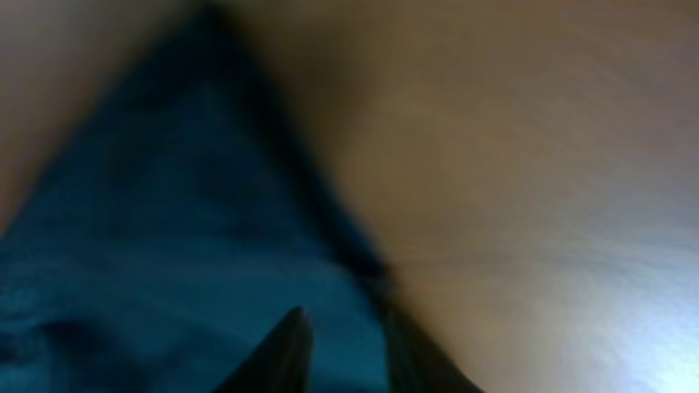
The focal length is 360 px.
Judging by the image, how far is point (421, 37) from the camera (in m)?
0.179

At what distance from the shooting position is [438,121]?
18.2 cm

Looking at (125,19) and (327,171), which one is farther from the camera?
(125,19)

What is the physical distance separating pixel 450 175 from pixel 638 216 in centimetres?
8.4

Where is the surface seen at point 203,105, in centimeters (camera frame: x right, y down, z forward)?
(-9.2, -5.8, 22.9)

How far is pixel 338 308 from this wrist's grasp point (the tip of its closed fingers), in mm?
125

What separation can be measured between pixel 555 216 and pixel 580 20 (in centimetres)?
8.9

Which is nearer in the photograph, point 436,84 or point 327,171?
point 436,84

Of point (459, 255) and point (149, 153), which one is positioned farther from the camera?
point (149, 153)

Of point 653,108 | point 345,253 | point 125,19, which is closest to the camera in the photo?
point 653,108

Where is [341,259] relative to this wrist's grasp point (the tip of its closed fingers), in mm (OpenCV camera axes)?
(-3, 3, 114)

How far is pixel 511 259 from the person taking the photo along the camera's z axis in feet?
0.589

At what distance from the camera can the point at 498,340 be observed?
7.39 inches

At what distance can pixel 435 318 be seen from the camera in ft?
0.650

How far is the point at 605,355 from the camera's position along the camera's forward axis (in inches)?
6.71

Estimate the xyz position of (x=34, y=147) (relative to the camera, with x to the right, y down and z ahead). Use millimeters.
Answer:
(-271, -41, 305)

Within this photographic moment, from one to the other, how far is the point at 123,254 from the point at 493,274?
0.873 ft

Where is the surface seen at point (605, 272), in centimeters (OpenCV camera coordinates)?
(12.2, 3.6, 16.5)

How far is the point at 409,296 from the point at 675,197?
0.131 meters

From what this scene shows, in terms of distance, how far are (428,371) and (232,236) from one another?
19.6 centimetres

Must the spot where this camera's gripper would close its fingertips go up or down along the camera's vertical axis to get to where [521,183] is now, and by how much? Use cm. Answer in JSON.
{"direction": "up", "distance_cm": 4.0}

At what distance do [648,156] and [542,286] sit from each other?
0.075m

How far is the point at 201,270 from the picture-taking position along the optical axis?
0.817 ft

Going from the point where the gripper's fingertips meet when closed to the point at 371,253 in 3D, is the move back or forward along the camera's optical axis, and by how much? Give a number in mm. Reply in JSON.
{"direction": "forward", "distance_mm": 111}

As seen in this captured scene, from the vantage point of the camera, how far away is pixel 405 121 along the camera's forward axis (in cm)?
18.8

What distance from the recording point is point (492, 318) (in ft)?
0.614

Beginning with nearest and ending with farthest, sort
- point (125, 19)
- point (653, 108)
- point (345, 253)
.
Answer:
1. point (653, 108)
2. point (345, 253)
3. point (125, 19)
